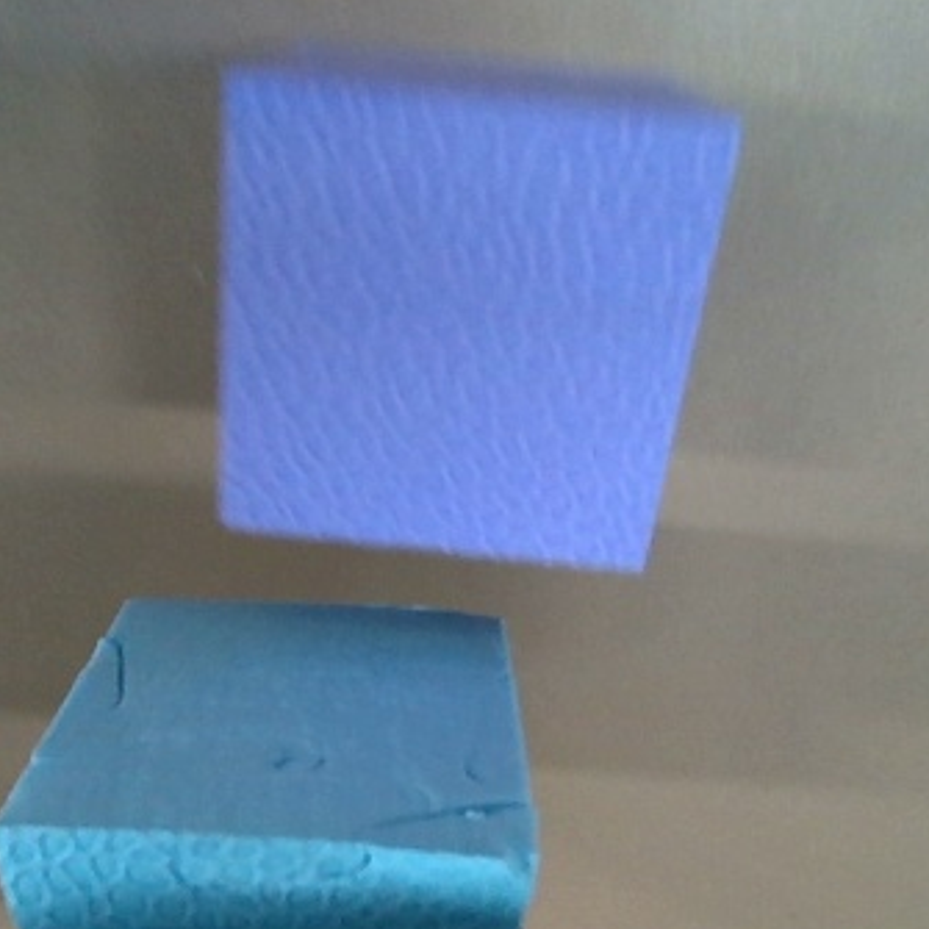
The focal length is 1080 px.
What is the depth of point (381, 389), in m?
0.141
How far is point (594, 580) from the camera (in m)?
0.222
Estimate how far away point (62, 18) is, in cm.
18.2
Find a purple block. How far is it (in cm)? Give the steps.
Location: (467, 250)
Edges: (223, 289), (698, 332)
Apparent size = sqrt((698 - 223)**2 + (332 - 289)**2) = 477 px
Physical size ~ 6.0 cm
Depth = focal length * physical size / apparent size = 1080 * 6.0 / 477 = 13.6 cm
